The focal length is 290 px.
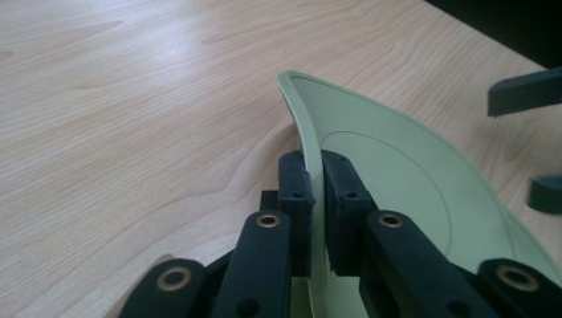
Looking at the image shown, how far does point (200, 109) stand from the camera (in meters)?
0.182

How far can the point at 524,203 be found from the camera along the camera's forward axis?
18.9 cm

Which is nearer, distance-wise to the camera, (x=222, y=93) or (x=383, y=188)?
(x=383, y=188)

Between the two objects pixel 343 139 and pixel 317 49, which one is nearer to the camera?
pixel 343 139

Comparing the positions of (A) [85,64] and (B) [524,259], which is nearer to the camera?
(B) [524,259]

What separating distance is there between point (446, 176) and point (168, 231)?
0.157 m

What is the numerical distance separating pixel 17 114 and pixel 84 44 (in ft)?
0.224

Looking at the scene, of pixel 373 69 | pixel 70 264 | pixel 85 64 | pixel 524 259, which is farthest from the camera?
pixel 373 69

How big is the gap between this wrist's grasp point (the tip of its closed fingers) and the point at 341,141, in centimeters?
5.9

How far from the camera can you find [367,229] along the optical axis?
71 millimetres

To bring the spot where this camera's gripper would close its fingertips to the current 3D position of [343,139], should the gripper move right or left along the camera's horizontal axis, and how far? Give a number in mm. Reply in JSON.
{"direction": "right", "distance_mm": 26}

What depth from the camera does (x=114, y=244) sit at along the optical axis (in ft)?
0.419

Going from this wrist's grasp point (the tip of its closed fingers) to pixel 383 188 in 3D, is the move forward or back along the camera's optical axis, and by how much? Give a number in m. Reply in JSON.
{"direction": "forward", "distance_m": 0.043}

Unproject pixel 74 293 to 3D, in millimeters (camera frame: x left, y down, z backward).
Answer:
(83, 54, -115)

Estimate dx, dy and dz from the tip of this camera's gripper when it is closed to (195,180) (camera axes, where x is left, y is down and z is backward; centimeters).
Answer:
(5.5, 0.4, -4.0)

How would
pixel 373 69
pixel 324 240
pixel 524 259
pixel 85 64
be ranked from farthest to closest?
pixel 373 69
pixel 85 64
pixel 524 259
pixel 324 240

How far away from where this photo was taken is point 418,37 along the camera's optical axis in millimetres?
289

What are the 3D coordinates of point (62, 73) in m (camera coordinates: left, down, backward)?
(0.136, -0.053, -0.177)

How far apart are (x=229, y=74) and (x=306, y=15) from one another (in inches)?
4.67

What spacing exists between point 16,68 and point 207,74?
0.112 metres

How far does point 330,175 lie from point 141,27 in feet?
0.675

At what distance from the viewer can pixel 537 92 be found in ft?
0.594

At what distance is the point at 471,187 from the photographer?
0.171 meters

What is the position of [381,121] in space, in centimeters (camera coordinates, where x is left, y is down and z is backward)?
(-6.2, -2.4, -17.8)

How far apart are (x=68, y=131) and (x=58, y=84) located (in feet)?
0.130

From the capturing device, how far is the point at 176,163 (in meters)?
0.157

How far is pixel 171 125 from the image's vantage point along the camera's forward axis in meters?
0.171
